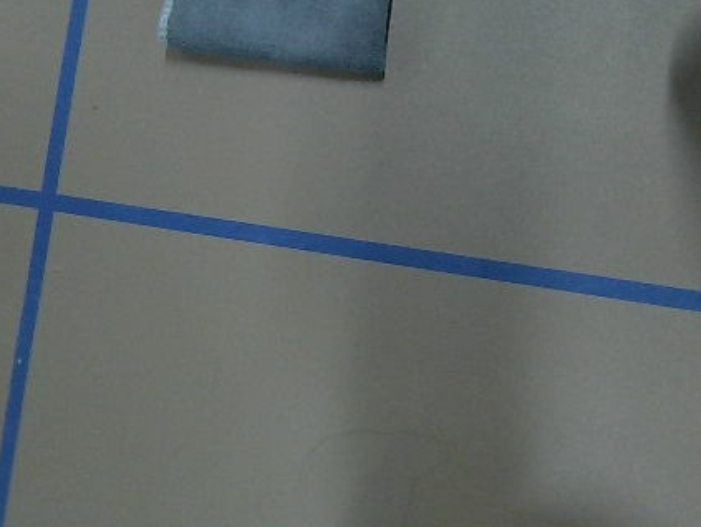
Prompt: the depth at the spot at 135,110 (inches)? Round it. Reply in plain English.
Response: That's 17in.

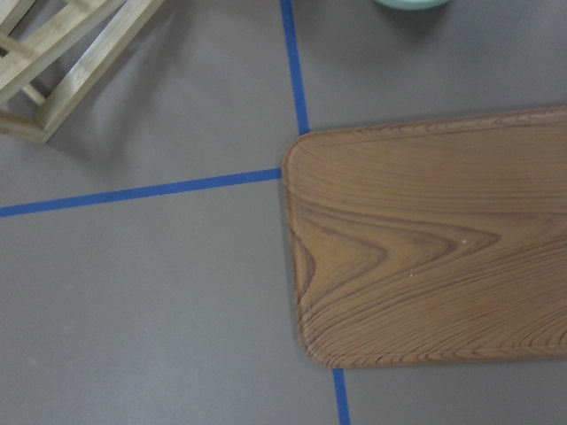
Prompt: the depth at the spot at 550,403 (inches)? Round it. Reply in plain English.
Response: That's 14in.

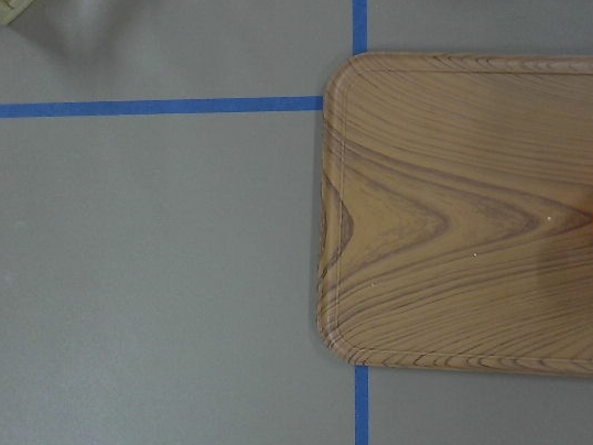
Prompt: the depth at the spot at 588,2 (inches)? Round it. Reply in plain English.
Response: That's 14in.

